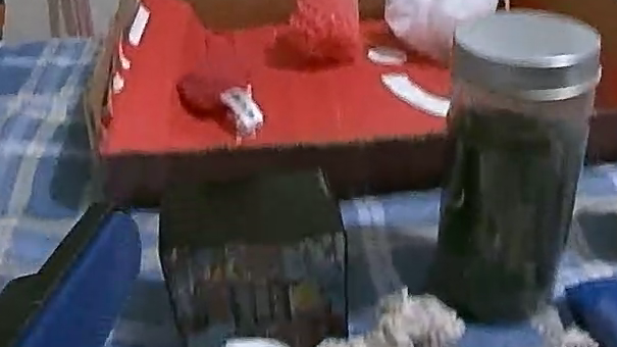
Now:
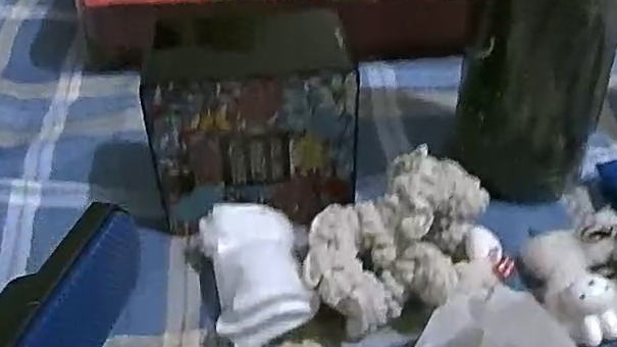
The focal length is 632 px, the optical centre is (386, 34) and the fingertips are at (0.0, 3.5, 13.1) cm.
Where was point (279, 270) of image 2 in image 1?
out of view
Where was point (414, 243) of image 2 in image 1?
out of view
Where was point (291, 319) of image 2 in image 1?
out of view
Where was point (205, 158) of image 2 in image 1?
[217, 302]
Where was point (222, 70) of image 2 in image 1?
[229, 234]
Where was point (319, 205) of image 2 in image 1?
[317, 337]
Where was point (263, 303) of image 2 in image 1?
out of view
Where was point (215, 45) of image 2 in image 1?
[221, 207]
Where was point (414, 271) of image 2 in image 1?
out of view
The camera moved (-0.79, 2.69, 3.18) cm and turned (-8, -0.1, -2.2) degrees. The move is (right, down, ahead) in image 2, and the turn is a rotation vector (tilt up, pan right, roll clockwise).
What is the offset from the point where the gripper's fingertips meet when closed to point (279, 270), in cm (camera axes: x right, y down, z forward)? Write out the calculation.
Same point in image 1: out of view, so can't triangulate
Depth by eye ≈ 17.5 cm
Right of the camera ≈ -3.1 cm
Down from the camera ≈ 6.9 cm
From the fingertips = (right, down, depth) − fingertips = (-3.1, 6.9, 17.5) − (0.0, 3.5, 13.1) = (-3.1, 3.4, 4.4) cm
Would the fingertips close on that exact spot? no
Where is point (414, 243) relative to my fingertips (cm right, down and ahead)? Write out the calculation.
Same point in image 1: out of view, so can't triangulate
Depth by eye ≈ 18.5 cm
Right of the camera ≈ 0.9 cm
Down from the camera ≈ 6.4 cm
From the fingertips = (right, down, depth) − fingertips = (0.9, 6.4, 18.5) − (0.0, 3.5, 13.1) = (0.9, 2.9, 5.4) cm
Would the fingertips close on that exact spot? no
